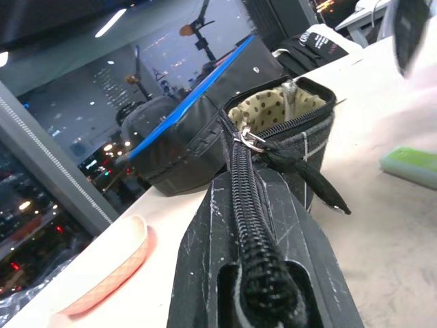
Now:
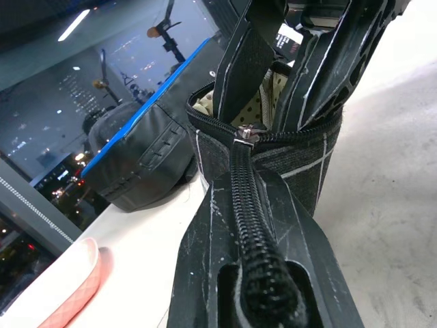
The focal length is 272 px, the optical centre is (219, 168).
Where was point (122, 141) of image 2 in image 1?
[173, 127]
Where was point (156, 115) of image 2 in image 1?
[204, 105]
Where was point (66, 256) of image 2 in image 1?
[111, 231]
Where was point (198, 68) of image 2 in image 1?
[243, 64]
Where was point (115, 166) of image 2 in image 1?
[163, 150]
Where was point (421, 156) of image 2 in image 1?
out of view
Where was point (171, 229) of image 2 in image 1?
hidden
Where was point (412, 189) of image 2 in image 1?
out of view
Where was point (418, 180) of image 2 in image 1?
out of view
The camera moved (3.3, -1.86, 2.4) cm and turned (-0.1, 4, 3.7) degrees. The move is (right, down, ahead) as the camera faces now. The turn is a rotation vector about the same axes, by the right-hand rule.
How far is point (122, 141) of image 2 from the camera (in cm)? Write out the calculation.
Same point in image 1: (173, 127)
Lens distortion: small
Corrected for the turn = (173, 127) rotated by (0.1, -4, -3.7) degrees = (151, 130)
Shift in x = 151 − 122 = 29 px
Pixels from centre = 151 − 219 = -68 px
Depth = (focal length × move right − pixels from centre × move ahead) ÷ shift = (272 × 3.3 − (-68) × 2.4) ÷ 29 = (897.6 − (-163.2)) ÷ 29 = 1060.8 ÷ 29 = 36.6 cm
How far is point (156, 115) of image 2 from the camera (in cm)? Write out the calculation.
Same point in image 1: (204, 105)
Lens distortion: small
Corrected for the turn = (204, 105) rotated by (0.1, -4, -3.7) degrees = (181, 106)
Shift in x = 181 − 156 = 25 px
Pixels from centre = 181 − 219 = -38 px
Depth = (focal length × move right − pixels from centre × move ahead) ÷ shift = (272 × 3.3 − (-38) × 2.4) ÷ 25 = (897.6 − (-91.2)) ÷ 25 = 988.8 ÷ 25 = 39.6 cm
